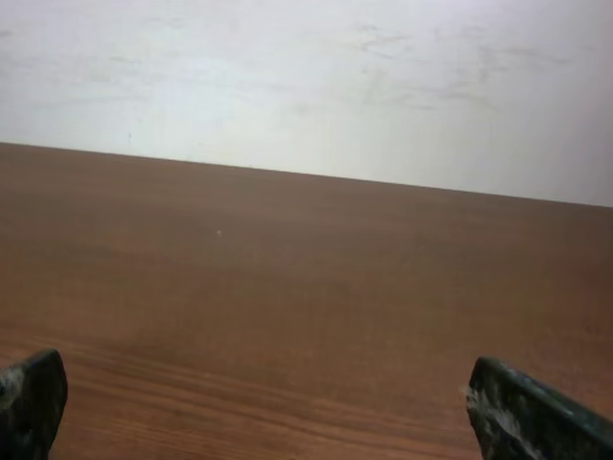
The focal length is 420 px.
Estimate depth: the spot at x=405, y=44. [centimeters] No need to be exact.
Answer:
approx. 53cm
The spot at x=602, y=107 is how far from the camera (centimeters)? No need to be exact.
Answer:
approx. 55cm
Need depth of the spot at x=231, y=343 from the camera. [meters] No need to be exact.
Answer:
approx. 0.33m
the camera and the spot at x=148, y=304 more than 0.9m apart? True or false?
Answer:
false
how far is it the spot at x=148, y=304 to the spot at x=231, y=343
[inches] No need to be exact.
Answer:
approx. 3in
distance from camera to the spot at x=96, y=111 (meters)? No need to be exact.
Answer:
approx. 0.61m
